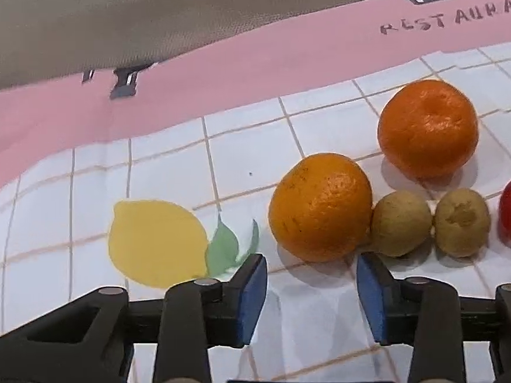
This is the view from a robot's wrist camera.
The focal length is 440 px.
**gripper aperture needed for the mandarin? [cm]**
4 centimeters

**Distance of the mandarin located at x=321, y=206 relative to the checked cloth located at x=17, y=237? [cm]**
18 centimeters

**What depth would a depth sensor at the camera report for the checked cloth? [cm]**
21 centimeters

